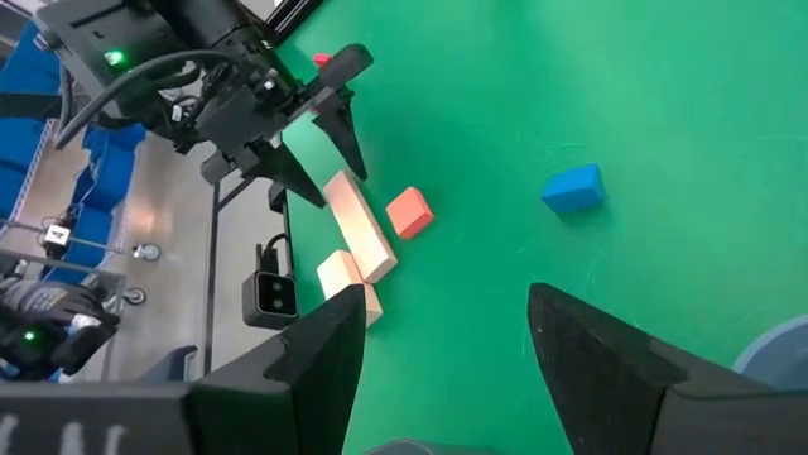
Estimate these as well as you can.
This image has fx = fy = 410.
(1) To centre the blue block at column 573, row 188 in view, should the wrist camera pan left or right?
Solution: right
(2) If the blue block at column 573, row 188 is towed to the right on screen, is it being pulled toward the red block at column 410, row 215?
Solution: no
